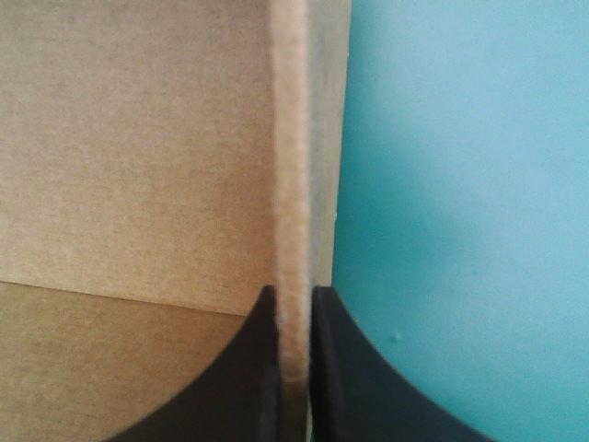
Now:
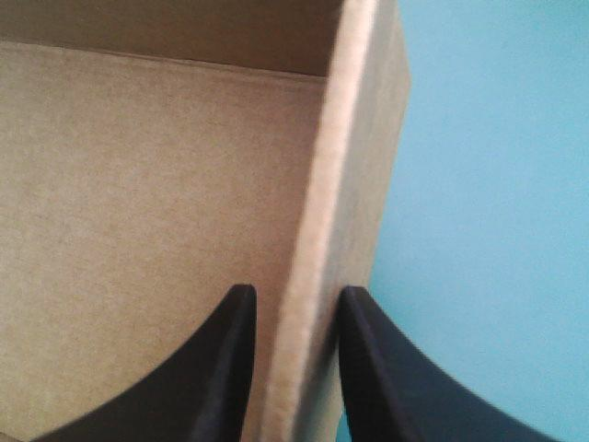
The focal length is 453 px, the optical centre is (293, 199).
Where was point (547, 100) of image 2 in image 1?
out of view
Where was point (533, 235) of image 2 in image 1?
out of view
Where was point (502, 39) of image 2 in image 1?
out of view
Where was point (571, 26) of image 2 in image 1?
out of view
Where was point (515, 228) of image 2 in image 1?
out of view
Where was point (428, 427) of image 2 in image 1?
on the gripper
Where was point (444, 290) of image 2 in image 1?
[547, 123]
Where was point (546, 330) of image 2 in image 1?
out of view
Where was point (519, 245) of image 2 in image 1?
out of view
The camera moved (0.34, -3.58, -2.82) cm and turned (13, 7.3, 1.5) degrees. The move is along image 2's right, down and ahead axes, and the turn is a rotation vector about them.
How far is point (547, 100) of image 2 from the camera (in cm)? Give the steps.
Same point in image 1: out of view, so can't triangulate
Depth by eye ≈ 24.4 cm
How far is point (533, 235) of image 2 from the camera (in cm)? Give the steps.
Same point in image 1: out of view, so can't triangulate
Depth by eye ≈ 23.7 cm
